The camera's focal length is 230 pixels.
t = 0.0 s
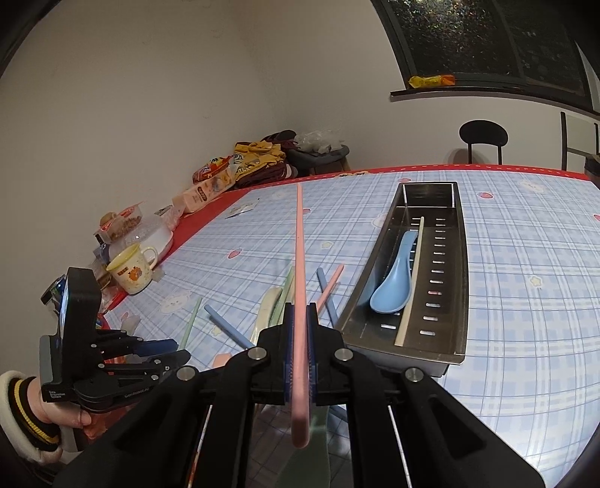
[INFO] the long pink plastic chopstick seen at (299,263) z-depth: 14.8 cm
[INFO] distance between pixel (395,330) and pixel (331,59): 135.1 cm
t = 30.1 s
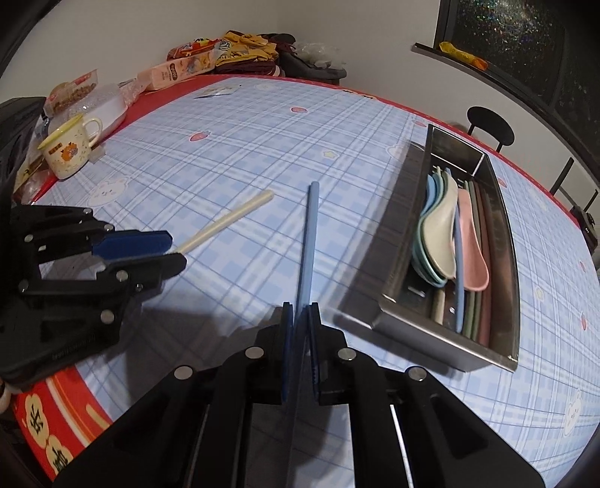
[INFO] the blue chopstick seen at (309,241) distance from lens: 16.4 cm
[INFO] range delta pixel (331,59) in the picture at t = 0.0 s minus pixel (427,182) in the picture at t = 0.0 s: 63.2 cm
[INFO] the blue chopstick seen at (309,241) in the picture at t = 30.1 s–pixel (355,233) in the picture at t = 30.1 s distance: 3.7 cm
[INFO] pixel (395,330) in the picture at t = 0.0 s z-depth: 18.4 cm
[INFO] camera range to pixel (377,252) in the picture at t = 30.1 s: 16.1 cm
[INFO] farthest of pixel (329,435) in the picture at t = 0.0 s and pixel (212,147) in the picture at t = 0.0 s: pixel (212,147) in the picture at t = 0.0 s
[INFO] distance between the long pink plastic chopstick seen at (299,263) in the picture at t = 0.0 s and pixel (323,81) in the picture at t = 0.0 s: 131.7 cm
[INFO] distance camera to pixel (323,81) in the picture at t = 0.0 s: 104.7 cm
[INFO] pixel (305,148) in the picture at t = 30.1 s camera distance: 24.3 cm
